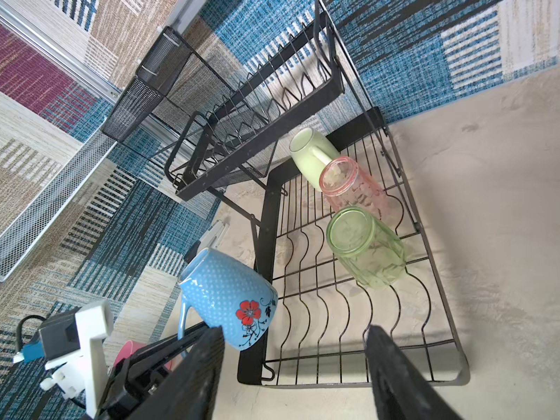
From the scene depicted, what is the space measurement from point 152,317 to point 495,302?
84.8cm

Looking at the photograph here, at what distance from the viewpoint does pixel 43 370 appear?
60.3 cm

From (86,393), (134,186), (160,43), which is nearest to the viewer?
(86,393)

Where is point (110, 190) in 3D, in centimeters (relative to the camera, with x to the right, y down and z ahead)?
(-49.2, -5.2, 72.1)

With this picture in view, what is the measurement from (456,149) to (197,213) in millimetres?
798

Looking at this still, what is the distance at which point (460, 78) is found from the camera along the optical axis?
40.1 cm

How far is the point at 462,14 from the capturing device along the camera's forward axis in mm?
335

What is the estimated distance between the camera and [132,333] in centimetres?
72.7

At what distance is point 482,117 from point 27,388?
3.495 ft

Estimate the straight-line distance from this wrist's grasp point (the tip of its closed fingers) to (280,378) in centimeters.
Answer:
34.0

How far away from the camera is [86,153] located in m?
0.654

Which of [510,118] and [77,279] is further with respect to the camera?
[77,279]

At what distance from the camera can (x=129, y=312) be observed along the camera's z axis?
72.6 cm

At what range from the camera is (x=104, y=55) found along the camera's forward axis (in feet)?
2.041

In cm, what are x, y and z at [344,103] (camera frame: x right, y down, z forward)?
(14.7, -22.2, 52.0)

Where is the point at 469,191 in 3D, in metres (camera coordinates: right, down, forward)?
(0.270, -0.025, 0.318)

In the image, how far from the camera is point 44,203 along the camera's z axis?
59.4 centimetres

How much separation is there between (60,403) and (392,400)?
34.43 inches

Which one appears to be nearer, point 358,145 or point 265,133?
point 265,133

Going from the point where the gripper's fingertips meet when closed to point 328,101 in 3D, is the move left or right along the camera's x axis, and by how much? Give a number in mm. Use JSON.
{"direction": "right", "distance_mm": 41}

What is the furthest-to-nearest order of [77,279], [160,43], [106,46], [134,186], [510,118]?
[134,186]
[77,279]
[106,46]
[160,43]
[510,118]

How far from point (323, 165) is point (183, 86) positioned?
44.7 centimetres

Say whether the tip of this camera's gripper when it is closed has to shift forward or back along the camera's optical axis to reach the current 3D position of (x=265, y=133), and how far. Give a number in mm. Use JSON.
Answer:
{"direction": "forward", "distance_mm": 163}

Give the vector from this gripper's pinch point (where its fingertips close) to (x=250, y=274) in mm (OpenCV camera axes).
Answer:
(-43, 26, 205)

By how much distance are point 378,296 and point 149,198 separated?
73.7 centimetres

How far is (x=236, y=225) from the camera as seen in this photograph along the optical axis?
0.719m
